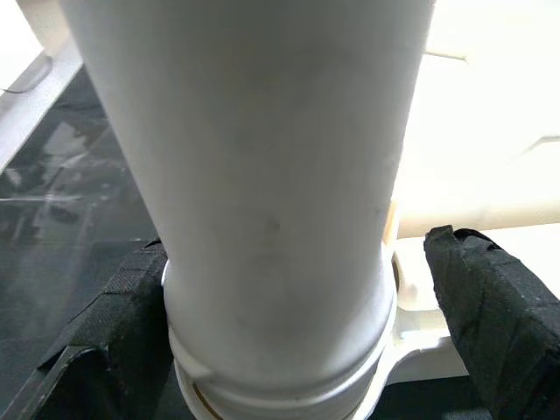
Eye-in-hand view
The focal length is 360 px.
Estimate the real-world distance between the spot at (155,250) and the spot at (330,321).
Going straight from the spot at (155,250) to the spot at (330,321) covers 1.7 in.
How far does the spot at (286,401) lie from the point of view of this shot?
Relative to the camera, the spot at (286,401) sits at a depth of 2.5 in.
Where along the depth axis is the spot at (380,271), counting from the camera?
From the viewpoint of this photo, the spot at (380,271) is 2.6 in away.
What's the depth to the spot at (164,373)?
The spot at (164,373) lies at roughly 3.0 in from the camera.
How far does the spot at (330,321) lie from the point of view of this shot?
The distance between the lens and the spot at (330,321) is 2.4 in.
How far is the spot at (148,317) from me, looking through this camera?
From the lens, the spot at (148,317) is about 2.7 in away.
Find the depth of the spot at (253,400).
The distance from the camera to the spot at (253,400) is 2.5 in.
